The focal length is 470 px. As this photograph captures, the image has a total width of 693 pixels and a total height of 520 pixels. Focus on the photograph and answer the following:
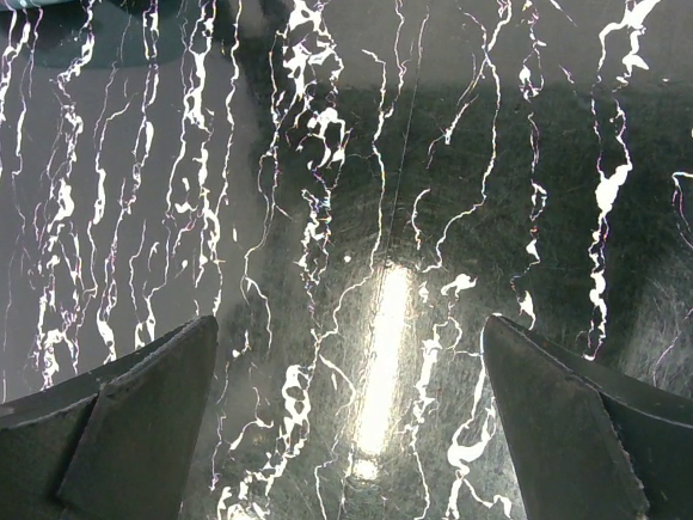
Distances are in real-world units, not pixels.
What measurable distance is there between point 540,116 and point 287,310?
21.7 centimetres

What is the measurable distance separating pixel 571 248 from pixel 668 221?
0.163 feet

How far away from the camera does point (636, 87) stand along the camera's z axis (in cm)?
25.4

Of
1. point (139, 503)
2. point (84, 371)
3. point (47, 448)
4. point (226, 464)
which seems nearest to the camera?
point (47, 448)

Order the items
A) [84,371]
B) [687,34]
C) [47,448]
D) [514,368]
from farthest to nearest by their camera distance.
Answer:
1. [84,371]
2. [687,34]
3. [514,368]
4. [47,448]

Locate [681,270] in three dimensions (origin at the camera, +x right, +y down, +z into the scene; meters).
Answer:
(0.179, 0.006, 0.244)

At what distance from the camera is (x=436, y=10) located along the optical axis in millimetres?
304

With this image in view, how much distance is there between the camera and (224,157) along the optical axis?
1.256ft

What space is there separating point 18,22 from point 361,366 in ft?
1.722

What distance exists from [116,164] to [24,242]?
0.164m

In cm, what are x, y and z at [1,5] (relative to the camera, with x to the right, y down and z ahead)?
(-35.8, -26.5, 49.3)

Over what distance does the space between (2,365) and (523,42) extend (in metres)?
0.605

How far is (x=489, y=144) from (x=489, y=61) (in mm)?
51

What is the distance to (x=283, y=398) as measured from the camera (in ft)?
1.172

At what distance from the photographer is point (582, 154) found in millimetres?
266

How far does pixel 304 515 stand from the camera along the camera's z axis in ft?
1.148

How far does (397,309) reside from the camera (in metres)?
0.316

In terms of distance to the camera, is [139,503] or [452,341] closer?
[139,503]

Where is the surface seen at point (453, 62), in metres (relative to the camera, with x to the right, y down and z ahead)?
(0.069, -0.127, 0.300)

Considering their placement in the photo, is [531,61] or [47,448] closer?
[47,448]

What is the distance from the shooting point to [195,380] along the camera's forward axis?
130 mm

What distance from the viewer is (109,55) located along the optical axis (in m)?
0.445
